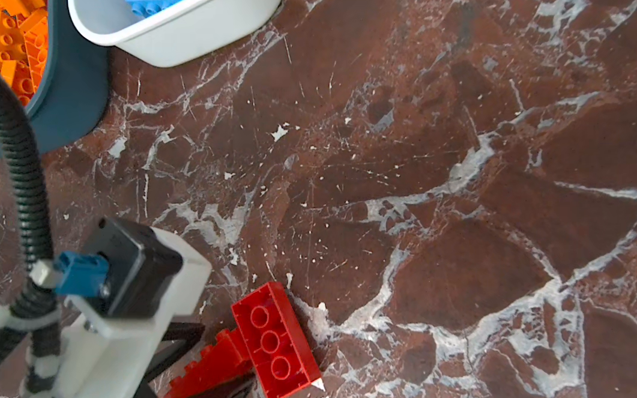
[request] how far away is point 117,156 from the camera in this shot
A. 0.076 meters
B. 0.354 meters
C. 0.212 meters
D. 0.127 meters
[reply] B
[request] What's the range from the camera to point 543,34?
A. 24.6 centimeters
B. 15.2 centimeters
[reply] A
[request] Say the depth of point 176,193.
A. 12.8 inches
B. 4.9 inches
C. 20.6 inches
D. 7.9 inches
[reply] A
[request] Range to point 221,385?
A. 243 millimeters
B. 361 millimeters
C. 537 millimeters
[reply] A
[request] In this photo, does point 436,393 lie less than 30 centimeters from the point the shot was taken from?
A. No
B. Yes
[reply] B
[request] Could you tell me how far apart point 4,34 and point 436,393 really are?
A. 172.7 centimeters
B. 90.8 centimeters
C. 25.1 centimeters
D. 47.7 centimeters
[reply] D
